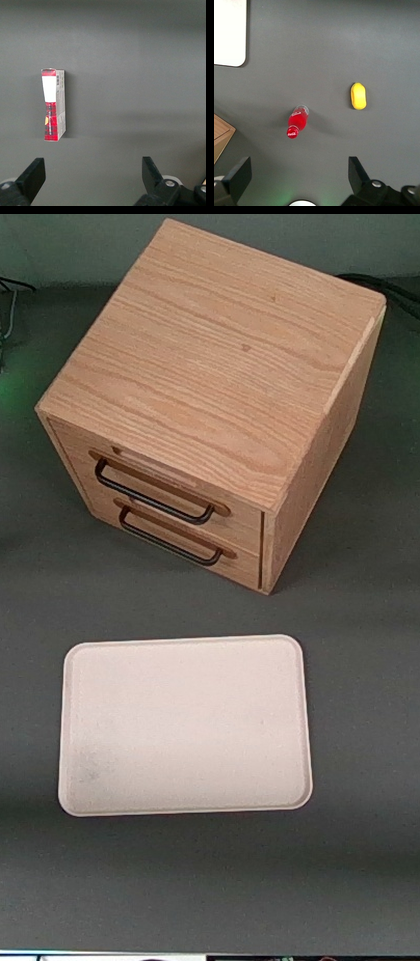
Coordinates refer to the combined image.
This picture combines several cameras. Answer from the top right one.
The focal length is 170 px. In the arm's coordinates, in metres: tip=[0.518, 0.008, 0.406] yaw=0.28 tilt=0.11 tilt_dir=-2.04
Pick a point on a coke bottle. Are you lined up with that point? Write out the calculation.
Coke bottle: pixel (298, 122)
Going straight down, the gripper lands at: (315, 93)
Offset right in the image ≈ -0.041 m
Offset up in the image ≈ -0.058 m
Image right, in the arm's axes = (cos(yaw), sin(yaw)) = (cos(0.28), sin(0.28)) = (0.961, 0.276)
Image up, in the arm's axes = (-sin(yaw), cos(yaw)) = (-0.276, 0.961)
Move = offset right × image right + offset up × image up = -0.041 × (0.961, 0.276) + (-0.058) × (-0.276, 0.961) = (-0.023, -0.067) m
Target = tip + move = (0.518, 0.008) + (-0.023, -0.067) = (0.495, -0.059) m
Length of the move = √((-0.023)² + (-0.067)²) = 0.071 m
Lined up (within 0.02 m)? 0.071 ≥ 0.02, so no
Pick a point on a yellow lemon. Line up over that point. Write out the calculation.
Yellow lemon: pixel (357, 95)
Going straight down, the gripper lands at: (315, 93)
Offset right in the image ≈ 0.131 m
Offset up in the image ≈ -0.002 m
Image right, in the arm's axes = (cos(yaw), sin(yaw)) = (cos(0.28), sin(0.28)) = (0.961, 0.276)
Image up, in the arm's axes = (-sin(yaw), cos(yaw)) = (-0.276, 0.961)
Move = offset right × image right + offset up × image up = 0.131 × (0.961, 0.276) + (-0.002) × (-0.276, 0.961) = (0.126, 0.034) m
Target = tip + move = (0.518, 0.008) + (0.126, 0.034) = (0.644, 0.042) m
Length of the move = √(0.126² + 0.034²) = 0.131 m
Lined up before moving (within 0.02 m)? 0.131 ≥ 0.02, so no
